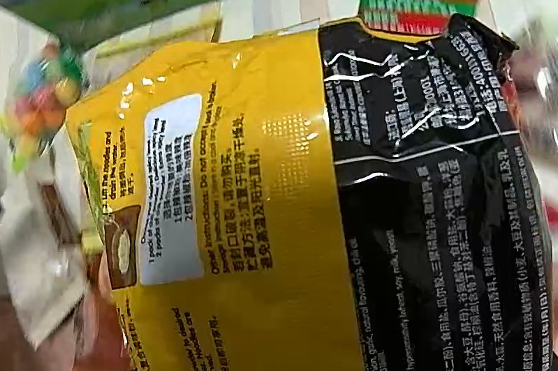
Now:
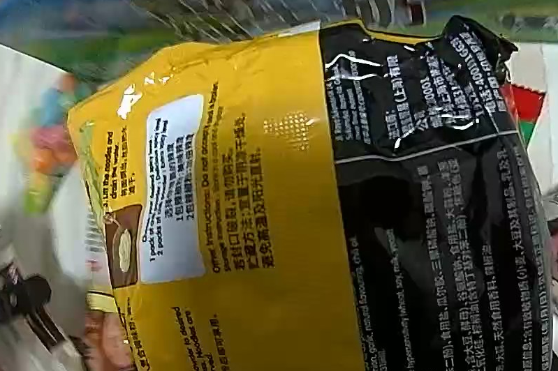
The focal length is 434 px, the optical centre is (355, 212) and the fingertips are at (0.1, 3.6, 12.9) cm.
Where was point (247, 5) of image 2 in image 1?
out of view
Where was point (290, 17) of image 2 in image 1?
out of view
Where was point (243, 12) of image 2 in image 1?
out of view
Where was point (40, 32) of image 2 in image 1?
out of view
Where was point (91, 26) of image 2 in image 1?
out of view
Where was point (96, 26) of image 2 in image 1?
out of view
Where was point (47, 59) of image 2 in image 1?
[38, 21]
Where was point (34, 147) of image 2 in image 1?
[20, 117]
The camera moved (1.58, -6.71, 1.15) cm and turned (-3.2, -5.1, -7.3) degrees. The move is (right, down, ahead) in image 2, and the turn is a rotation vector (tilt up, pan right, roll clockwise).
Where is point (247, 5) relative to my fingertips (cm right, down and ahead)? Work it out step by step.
Match in image 1: out of view, so can't triangulate
Estimated depth: about 16.1 cm
Right of the camera: about -4.5 cm
Down from the camera: about -8.6 cm
From the fingertips = (right, down, depth) - fingertips = (-4.5, -8.6, 16.1) - (0.1, 3.6, 12.9) = (-4.6, -12.2, 3.2) cm
Is that point where the fingertips would close? no
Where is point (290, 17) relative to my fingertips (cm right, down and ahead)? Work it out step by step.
Match in image 1: out of view, so can't triangulate
Estimated depth: about 17.1 cm
Right of the camera: about -2.8 cm
Down from the camera: about -8.4 cm
From the fingertips = (right, down, depth) - fingertips = (-2.8, -8.4, 17.1) - (0.1, 3.6, 12.9) = (-2.9, -12.0, 4.2) cm
Is that point where the fingertips would close? no
